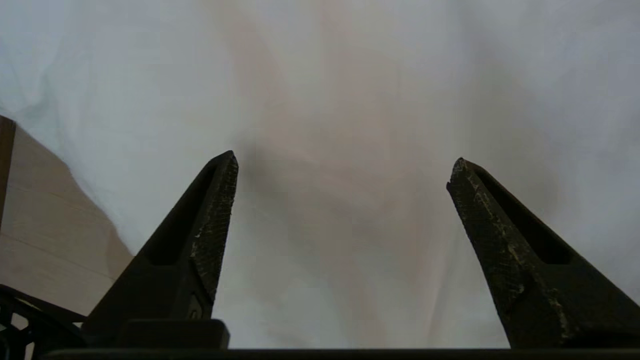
i need the depth for the point at 79,264
A) 1015 mm
B) 6117 mm
C) 1847 mm
D) 3362 mm
=> A
Does the point at 55,222 lie beyond 600 mm of the camera?
A) Yes
B) No
=> A
What is the distance between the camera and the point at 95,217?
A) 4379 mm
B) 1002 mm
C) 2095 mm
=> B
Tell me: the point at 451,41 or the point at 69,199, which is nearer the camera?
A) the point at 451,41
B) the point at 69,199
=> A
